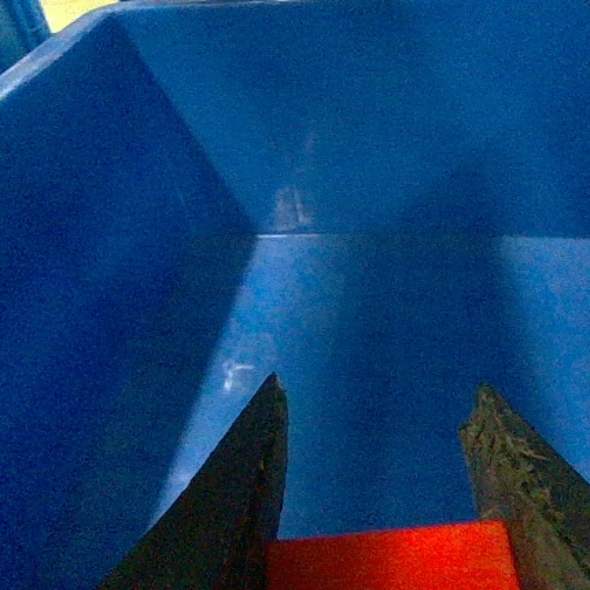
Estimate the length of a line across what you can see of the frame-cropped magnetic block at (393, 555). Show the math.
Actual size ≈ 3.5 cm
Endpoints: (266, 555), (512, 555)
Size in pixels = 512 − 266 = 246 px
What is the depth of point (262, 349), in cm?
34.4
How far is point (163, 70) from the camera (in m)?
0.345
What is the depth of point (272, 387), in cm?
9.8
